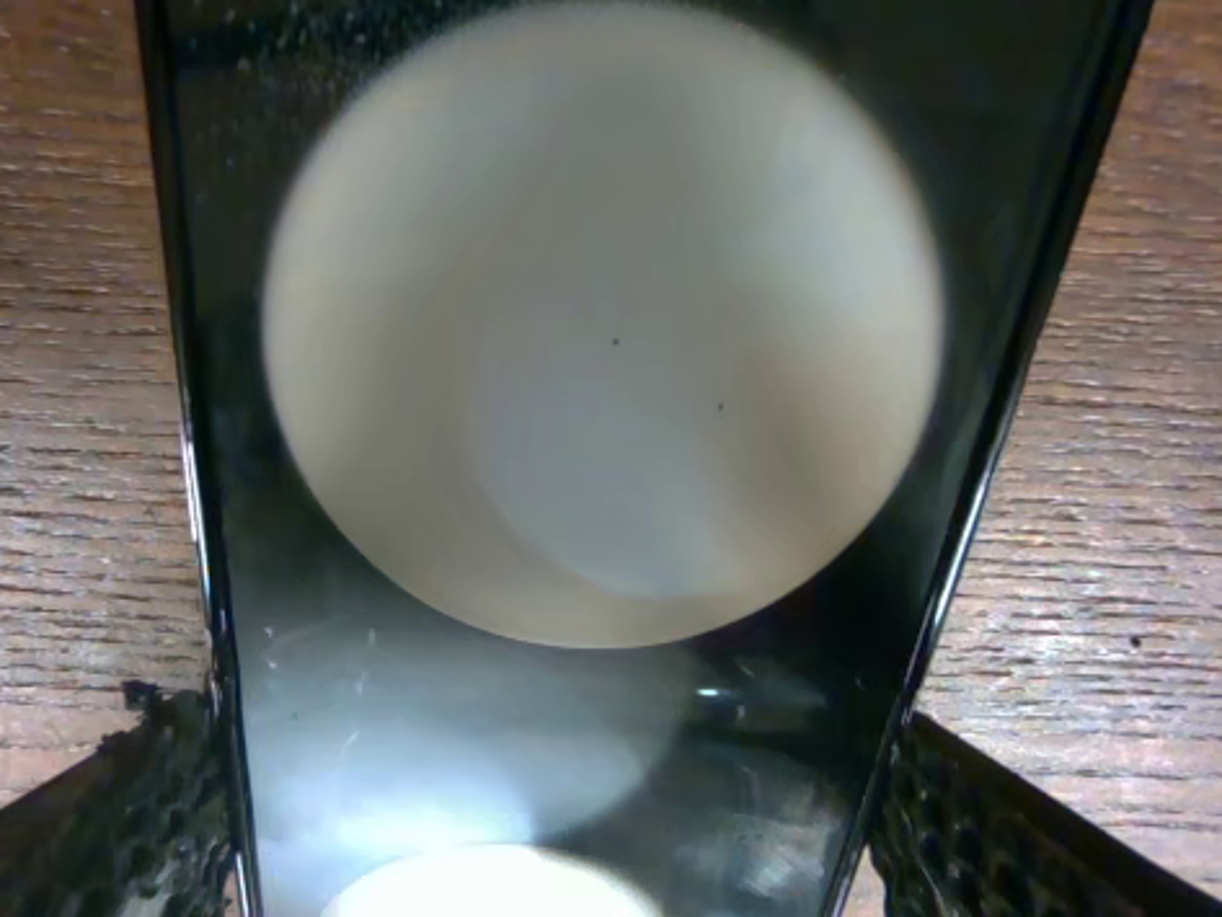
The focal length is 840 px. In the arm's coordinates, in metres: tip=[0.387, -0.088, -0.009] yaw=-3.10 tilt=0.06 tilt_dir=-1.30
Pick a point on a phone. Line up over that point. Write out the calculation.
Phone: pixel (647, 776)
Where the gripper would land: (561, 750)
Error right in the image ≈ 0.009 m
Error up in the image ≈ 0.001 m
Image right, in the arm's axes = (cos(yaw), sin(yaw)) = (cos(-3.10), sin(-3.10)) = (-0.999, -0.042)
Image up, in the arm's axes = (-sin(yaw), cos(yaw)) = (0.042, -0.999)
Move = error right · image right + error up · image up = 0.009 · (-0.999, -0.042) + 0.001 · (0.042, -0.999) = (-0.009, -0.001) m
Goal = tip + move = (0.387, -0.088) + (-0.009, -0.001) = (0.378, -0.089) m
Distance to move = √((-0.009)² + (-0.001)²) = 0.009 m
Already lined up (within 0.02 m)? 0.009 < 0.02, so yes
